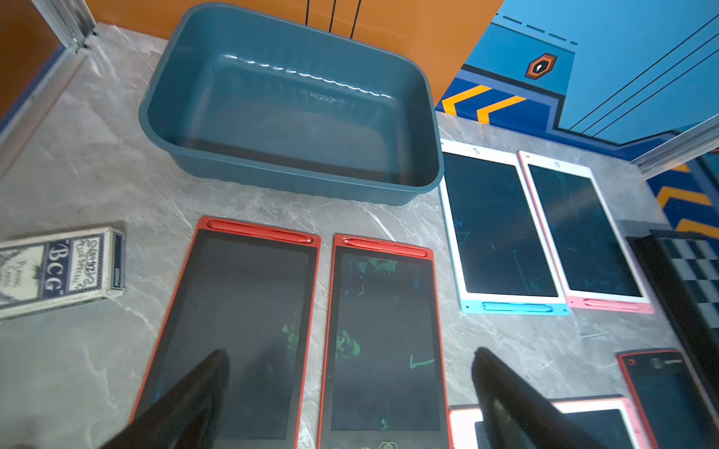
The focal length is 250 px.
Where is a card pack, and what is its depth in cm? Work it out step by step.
Pixel: (58, 268)
Edge pixels: (55, 234), (66, 306)
Size in the image = sqrt((66 - 55)^2 + (306 - 234)^2) = 73 px
Physical size ≈ 6.7 cm
Depth = focal length * physical size / size in the image = 250 * 6.7 / 73 = 22.9 cm
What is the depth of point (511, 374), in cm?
7.9
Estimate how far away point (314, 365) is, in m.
0.27
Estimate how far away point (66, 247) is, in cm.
23.4
